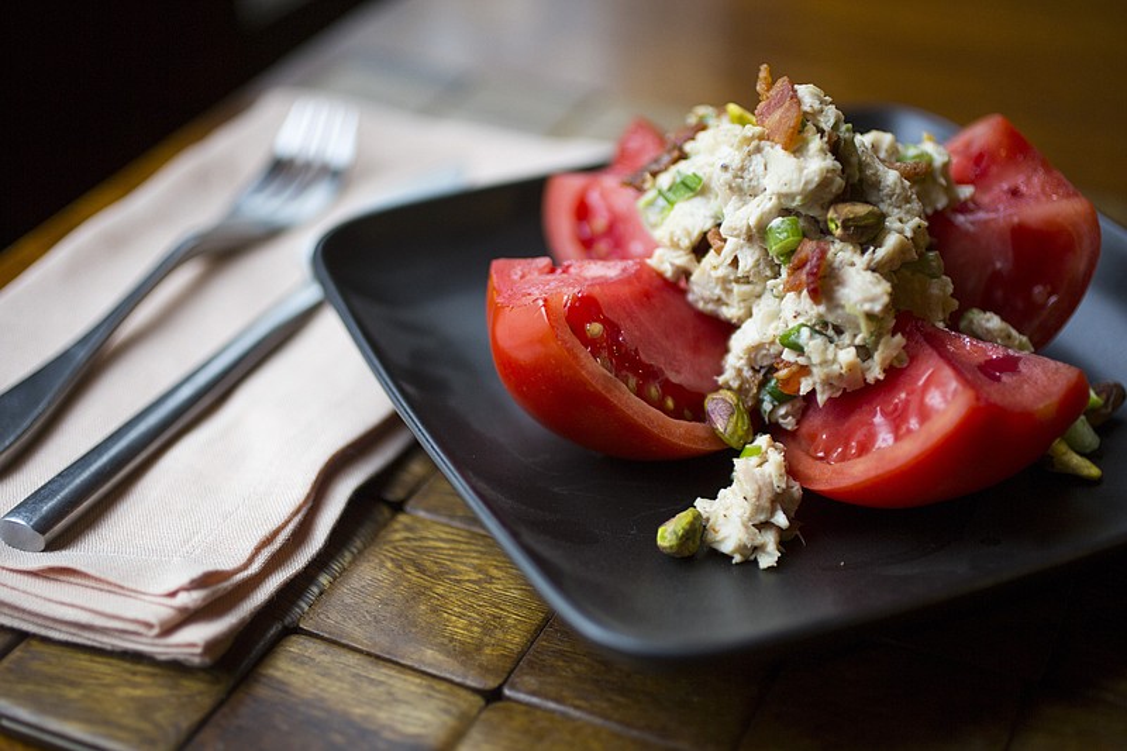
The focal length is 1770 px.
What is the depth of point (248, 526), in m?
0.422
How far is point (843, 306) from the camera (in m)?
0.399
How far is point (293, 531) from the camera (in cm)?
42.4
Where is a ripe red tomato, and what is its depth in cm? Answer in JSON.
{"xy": [934, 421], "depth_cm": 38.5}
